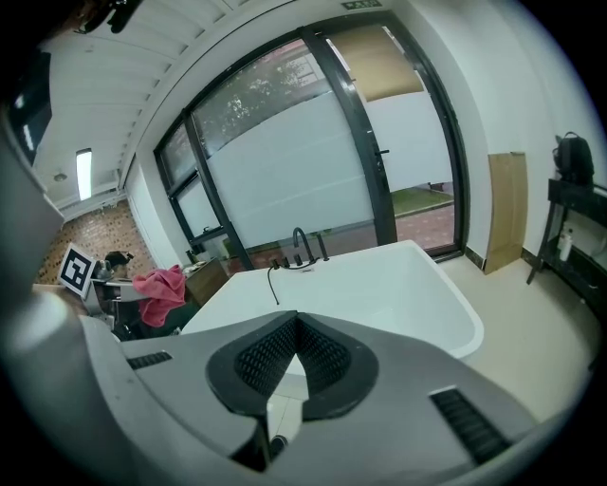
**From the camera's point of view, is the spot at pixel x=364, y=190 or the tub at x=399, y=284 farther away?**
spot at pixel x=364, y=190

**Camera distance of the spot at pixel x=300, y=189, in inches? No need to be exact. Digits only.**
49

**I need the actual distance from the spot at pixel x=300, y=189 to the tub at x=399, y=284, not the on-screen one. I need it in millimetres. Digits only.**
1083

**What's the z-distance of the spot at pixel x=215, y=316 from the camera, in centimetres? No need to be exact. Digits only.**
88

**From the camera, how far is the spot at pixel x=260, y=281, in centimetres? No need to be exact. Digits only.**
109

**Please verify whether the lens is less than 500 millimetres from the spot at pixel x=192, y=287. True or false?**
False

